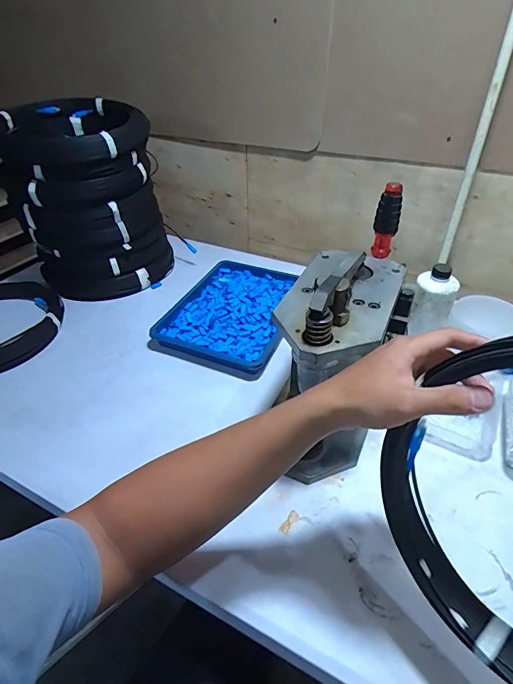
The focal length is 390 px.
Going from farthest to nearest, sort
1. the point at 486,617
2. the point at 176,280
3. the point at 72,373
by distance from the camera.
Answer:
the point at 176,280 → the point at 72,373 → the point at 486,617

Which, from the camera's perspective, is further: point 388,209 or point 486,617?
point 388,209

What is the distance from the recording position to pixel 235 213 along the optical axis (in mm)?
1133

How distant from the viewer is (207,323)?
802 mm

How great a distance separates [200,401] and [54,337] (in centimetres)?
34.1

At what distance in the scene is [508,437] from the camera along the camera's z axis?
0.58m

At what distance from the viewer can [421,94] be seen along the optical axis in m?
0.77

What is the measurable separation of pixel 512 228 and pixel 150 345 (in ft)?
2.65

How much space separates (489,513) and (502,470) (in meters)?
0.08

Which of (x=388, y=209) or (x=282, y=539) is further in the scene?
(x=388, y=209)

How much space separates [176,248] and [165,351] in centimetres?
37.8

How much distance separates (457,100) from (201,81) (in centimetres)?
66.6

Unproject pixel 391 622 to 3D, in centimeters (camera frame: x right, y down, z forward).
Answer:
(14.4, 29.8, 41.3)

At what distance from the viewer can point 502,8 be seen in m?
0.65

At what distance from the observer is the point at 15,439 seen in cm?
59.6

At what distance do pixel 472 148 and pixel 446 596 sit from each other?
2.431 ft

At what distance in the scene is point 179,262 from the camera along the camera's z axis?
1013 millimetres

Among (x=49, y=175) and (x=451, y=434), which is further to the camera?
(x=49, y=175)

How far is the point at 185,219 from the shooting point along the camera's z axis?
1.22m

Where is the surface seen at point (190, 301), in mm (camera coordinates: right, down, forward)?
(-142, -86, 828)

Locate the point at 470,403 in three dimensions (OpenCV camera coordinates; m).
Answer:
(0.157, 0.045, 0.285)

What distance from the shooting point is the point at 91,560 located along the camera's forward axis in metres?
0.30

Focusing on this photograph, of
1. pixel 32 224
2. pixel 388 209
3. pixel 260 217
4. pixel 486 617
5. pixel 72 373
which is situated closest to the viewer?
pixel 486 617
